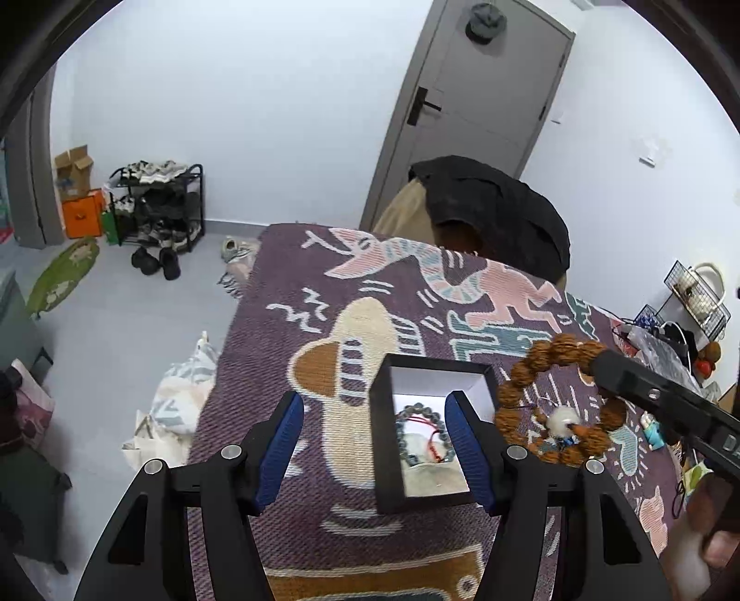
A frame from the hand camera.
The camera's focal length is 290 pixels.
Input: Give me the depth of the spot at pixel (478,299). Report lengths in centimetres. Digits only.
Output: 43.2
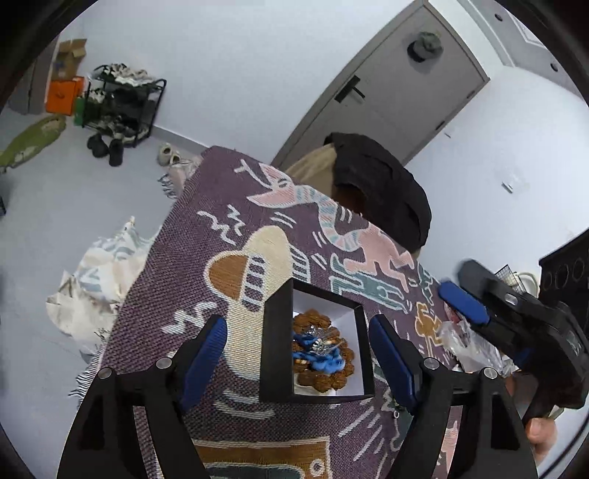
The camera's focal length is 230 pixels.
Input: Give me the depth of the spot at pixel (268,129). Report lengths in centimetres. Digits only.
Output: 144.1
